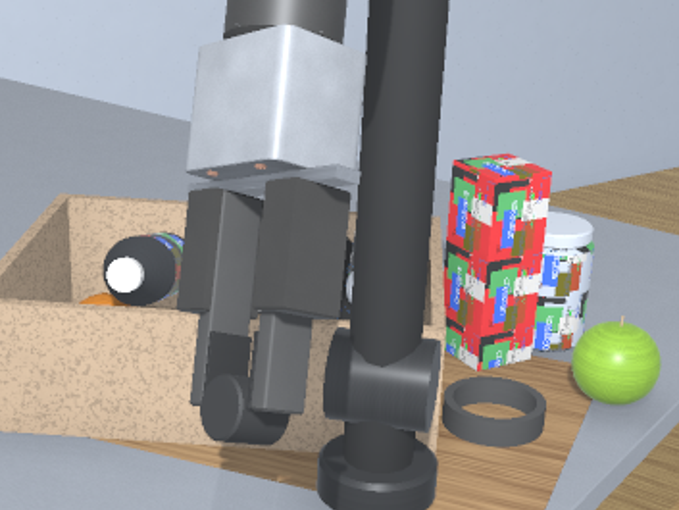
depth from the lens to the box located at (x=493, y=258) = 1.19 m.
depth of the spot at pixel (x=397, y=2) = 0.85 m.
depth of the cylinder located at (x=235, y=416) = 0.53 m.
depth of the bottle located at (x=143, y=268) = 1.10 m.
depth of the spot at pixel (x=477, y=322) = 1.21 m.
